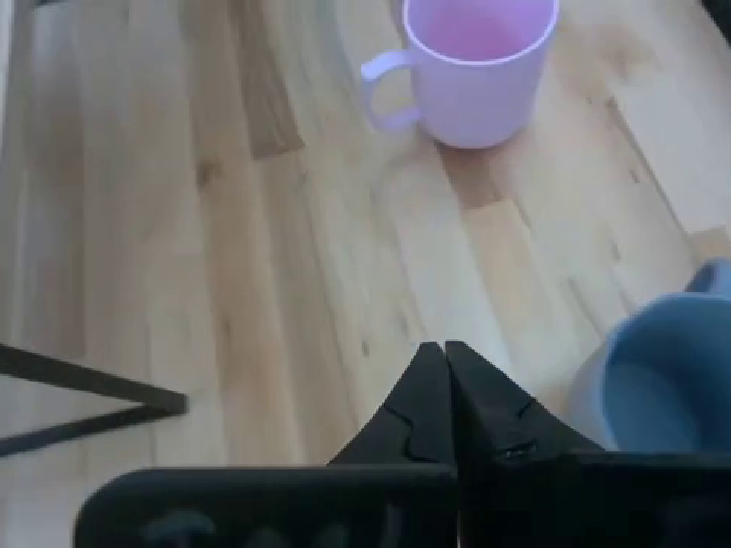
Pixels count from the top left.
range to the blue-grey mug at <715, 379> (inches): 8.9
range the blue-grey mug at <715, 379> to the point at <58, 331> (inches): 15.4
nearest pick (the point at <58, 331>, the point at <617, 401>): point at <617, 401>
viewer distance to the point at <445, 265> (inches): 12.5
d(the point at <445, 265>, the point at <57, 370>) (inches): 8.4
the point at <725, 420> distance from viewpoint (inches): 9.1
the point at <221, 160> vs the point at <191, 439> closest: point at <191, 439>
